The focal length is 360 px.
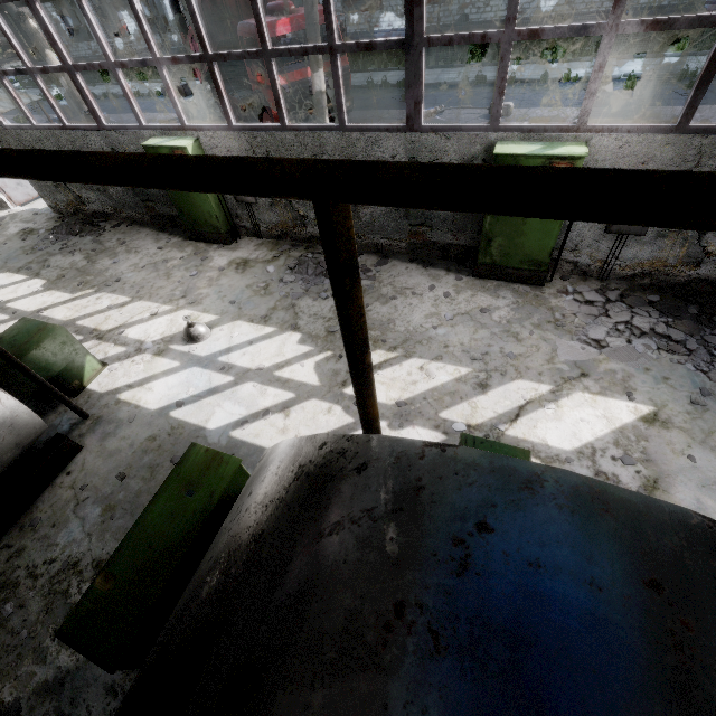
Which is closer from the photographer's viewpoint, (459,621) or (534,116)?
(459,621)

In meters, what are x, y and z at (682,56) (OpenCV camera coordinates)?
(14.40, -13.36, 15.86)

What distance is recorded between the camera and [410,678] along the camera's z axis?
961 millimetres

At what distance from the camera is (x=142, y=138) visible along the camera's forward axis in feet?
28.6

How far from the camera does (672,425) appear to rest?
511 cm

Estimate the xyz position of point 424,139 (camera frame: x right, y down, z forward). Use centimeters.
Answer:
(121, -396, 649)

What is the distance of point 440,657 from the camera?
0.98 metres

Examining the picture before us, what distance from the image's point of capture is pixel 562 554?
107 cm

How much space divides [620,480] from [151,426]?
23.5 ft

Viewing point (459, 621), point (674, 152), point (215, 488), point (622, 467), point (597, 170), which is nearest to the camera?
point (597, 170)

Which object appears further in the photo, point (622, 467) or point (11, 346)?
point (11, 346)

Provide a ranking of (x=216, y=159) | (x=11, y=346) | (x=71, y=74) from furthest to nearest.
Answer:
1. (x=71, y=74)
2. (x=11, y=346)
3. (x=216, y=159)

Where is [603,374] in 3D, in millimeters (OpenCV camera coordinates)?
(3966, 262, 5781)

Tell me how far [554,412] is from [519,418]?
0.54 meters

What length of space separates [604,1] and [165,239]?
26865 millimetres

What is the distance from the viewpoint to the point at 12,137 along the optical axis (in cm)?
1034

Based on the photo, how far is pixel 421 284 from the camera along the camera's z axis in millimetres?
7742

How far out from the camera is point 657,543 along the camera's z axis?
1.08 meters

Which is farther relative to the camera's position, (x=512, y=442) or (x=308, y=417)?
(x=308, y=417)

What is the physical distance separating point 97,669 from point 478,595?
209 inches

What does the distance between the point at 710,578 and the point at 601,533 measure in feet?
0.95

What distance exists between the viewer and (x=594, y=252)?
271 inches

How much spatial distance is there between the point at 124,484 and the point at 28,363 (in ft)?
9.03
